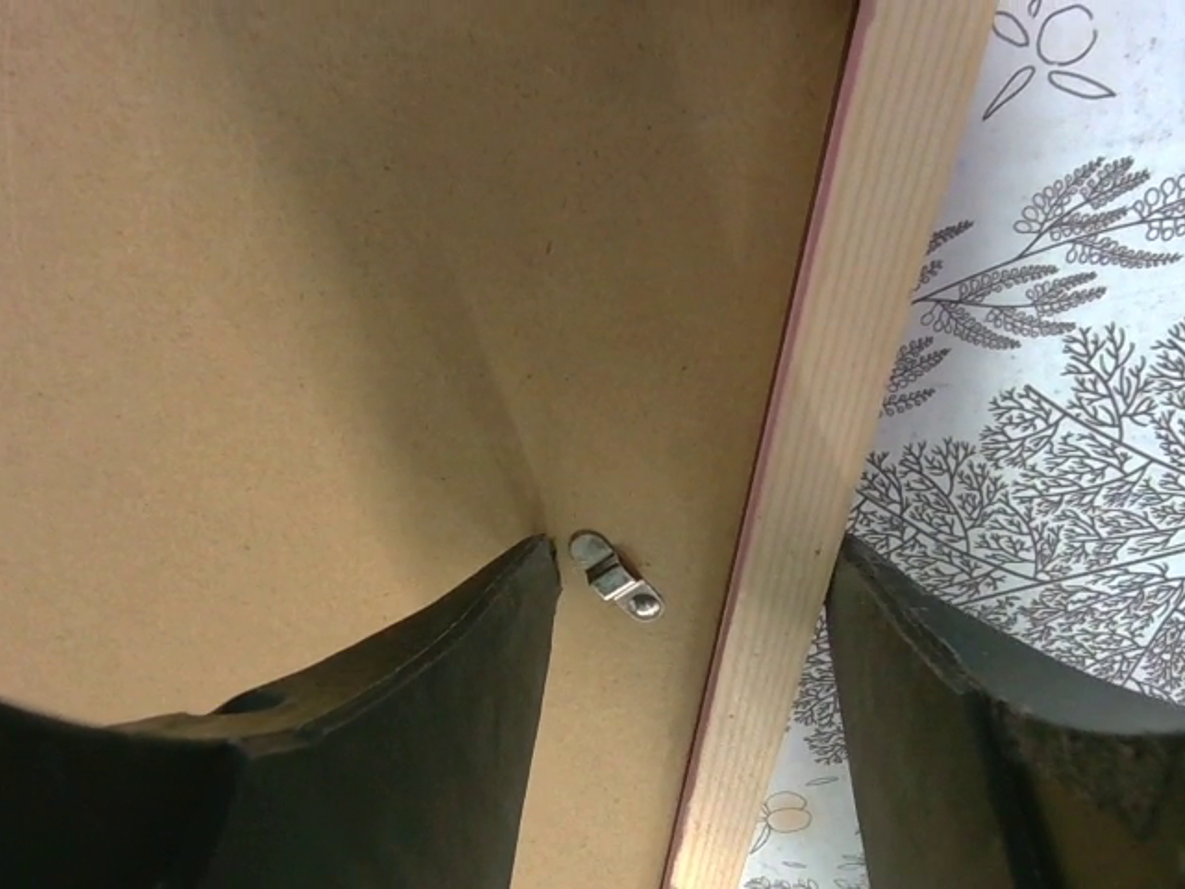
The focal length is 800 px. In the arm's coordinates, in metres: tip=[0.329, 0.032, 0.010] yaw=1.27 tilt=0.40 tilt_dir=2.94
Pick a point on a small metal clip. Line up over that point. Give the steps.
Small metal clip: at (615, 582)
Where the gripper would land: (686, 548)
Offset right in the picture ≈ -0.013 m
Offset up in the picture ≈ -0.007 m
Picture right, in the arm's axes = (cos(yaw), sin(yaw)) = (cos(1.27), sin(1.27)) = (0.296, 0.955)
Picture up, in the arm's axes = (-sin(yaw), cos(yaw)) = (-0.955, 0.296)
Move = offset right × picture right + offset up × picture up = -0.013 × (0.296, 0.955) + (-0.007) × (-0.955, 0.296) = (0.003, -0.014) m
New position = tip + move = (0.329, 0.032) + (0.003, -0.014) = (0.332, 0.018) m
Distance to move = √(0.003² + (-0.014)²) = 0.014 m
Lined up before the move (within 0.02 m)? 0.014 < 0.02, so yes
